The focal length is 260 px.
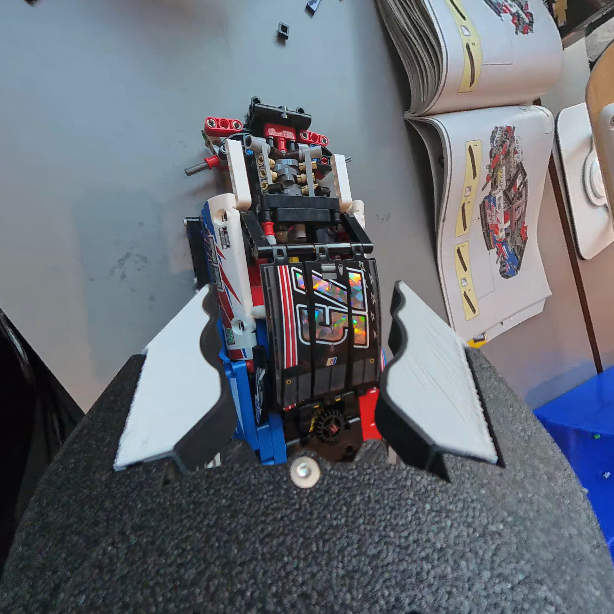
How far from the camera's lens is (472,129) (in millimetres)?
243

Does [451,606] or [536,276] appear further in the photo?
[536,276]

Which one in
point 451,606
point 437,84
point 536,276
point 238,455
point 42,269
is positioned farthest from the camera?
point 536,276

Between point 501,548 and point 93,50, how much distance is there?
279 mm

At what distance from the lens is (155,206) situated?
0.173m

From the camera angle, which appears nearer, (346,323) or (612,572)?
(612,572)

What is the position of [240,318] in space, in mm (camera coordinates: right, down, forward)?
(-39, 7, 151)

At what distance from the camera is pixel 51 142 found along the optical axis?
0.494 feet

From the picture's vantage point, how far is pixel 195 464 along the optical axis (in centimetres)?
6.4

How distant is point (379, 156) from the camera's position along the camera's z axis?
0.802 ft

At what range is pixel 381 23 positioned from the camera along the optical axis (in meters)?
0.241

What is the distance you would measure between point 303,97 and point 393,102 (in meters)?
0.097

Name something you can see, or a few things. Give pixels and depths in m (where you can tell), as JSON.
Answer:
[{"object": "blue bin", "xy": [578, 432]}, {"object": "partly built lego car", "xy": [309, 232], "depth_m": 0.171}, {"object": "grey table", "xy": [99, 133], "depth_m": 0.160}]

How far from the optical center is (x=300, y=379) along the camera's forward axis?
14.6cm

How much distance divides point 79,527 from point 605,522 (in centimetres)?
64.2

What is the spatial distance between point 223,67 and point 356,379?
23.9 cm

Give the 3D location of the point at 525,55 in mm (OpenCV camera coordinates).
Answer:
(211, -243, 249)

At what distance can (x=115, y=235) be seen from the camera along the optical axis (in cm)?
16.4
